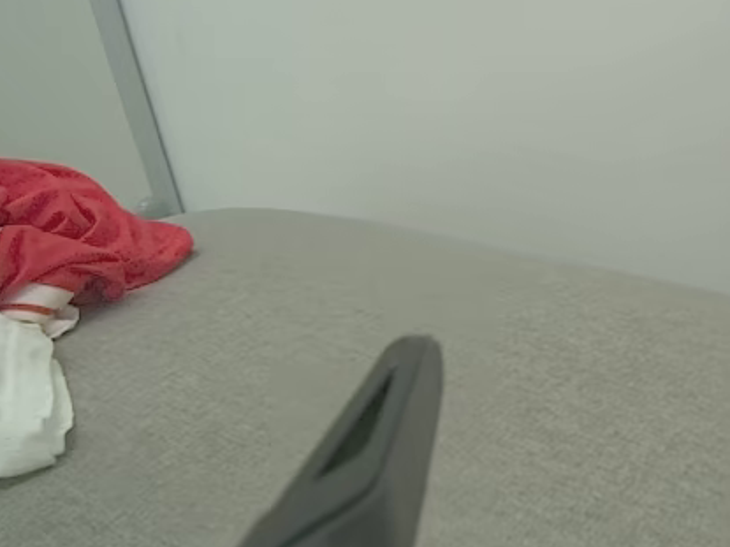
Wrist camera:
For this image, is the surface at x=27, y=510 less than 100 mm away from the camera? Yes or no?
no

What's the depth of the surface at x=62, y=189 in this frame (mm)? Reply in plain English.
Maybe 534 mm.

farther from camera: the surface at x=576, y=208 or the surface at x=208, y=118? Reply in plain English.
The surface at x=208, y=118, I'd say.

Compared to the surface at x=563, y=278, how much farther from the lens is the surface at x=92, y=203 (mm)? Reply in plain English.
About 85 mm.

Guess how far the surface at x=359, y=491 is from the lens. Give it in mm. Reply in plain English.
Its depth is about 84 mm.

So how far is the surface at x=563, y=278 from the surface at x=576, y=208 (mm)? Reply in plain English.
About 247 mm.

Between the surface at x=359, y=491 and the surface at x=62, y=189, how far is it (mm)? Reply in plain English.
The distance is about 483 mm.

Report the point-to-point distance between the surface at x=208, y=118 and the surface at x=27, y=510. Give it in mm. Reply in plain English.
Looks like 765 mm.

